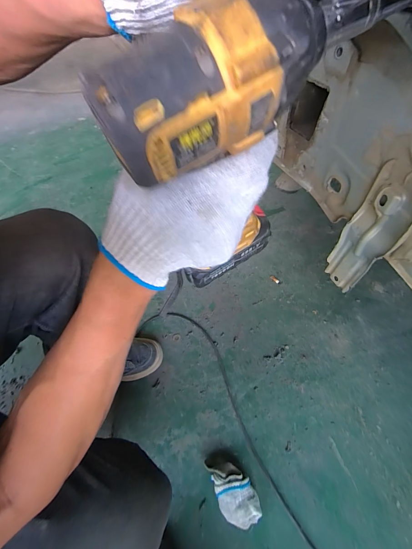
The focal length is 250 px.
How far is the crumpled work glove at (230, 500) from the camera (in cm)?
51.1
